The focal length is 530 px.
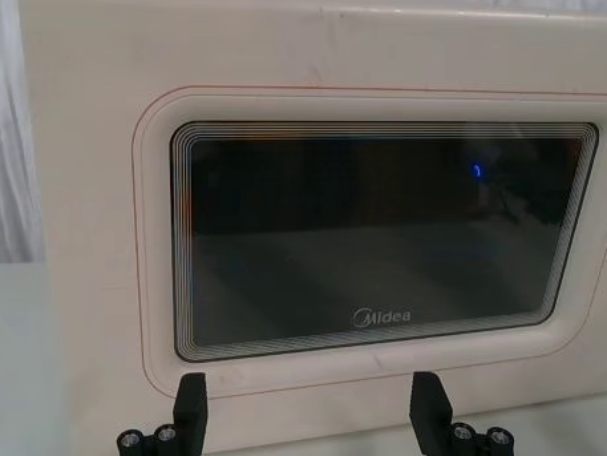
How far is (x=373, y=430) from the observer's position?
33.2cm

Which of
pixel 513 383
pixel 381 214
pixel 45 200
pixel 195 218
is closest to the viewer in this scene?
pixel 45 200

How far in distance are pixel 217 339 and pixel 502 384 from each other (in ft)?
0.61

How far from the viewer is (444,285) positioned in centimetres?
30.1

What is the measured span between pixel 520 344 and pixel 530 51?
0.18 meters

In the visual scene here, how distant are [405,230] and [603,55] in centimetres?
12.7

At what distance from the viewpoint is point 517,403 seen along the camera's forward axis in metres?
0.35

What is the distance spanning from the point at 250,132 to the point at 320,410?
16.5 cm

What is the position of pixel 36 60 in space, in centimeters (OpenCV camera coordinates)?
(-9.9, -6.2, 18.8)

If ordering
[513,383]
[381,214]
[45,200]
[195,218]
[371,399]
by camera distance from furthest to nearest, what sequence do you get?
[513,383] > [371,399] > [381,214] > [195,218] > [45,200]

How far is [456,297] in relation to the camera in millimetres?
307

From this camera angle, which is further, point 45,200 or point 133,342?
point 133,342

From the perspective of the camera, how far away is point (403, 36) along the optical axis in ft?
0.74

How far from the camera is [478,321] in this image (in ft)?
1.05

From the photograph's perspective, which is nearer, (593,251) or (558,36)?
(558,36)

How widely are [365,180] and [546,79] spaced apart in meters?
0.10

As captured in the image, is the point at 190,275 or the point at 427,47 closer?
the point at 427,47

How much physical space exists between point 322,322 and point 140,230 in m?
0.11

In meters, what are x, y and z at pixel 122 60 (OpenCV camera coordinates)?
(-0.069, -0.064, 0.197)

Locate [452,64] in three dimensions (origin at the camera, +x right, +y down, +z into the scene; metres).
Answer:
(0.067, -0.074, 0.238)

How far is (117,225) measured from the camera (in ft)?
0.73

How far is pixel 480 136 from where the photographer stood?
264mm

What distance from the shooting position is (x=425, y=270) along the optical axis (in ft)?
0.96
